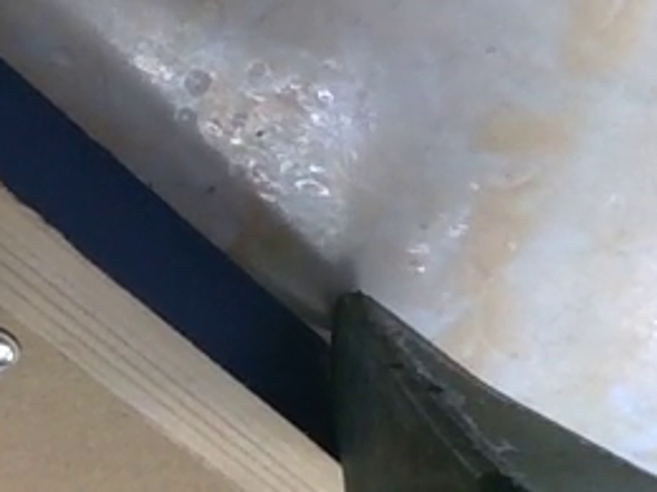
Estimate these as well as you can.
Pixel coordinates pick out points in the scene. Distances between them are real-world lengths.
[INFO] est. distance pixel column 54, row 185 to pixel column 486, row 291: 6.0 centimetres
[INFO] less depth (pixel column 572, row 59 vs pixel column 198, row 475): pixel column 572, row 59
[INFO] distance from camera to pixel column 82, row 31: 12.3 centimetres
[INFO] pixel column 377, row 182 depth: 13.8 centimetres
[INFO] real distance pixel column 82, row 31 to pixel column 572, row 59: 5.5 centimetres
[INFO] measured depth of pixel column 486, row 291: 15.1 centimetres
[INFO] 3D dist pixel column 198, row 475 to pixel column 377, row 182: 5.8 centimetres
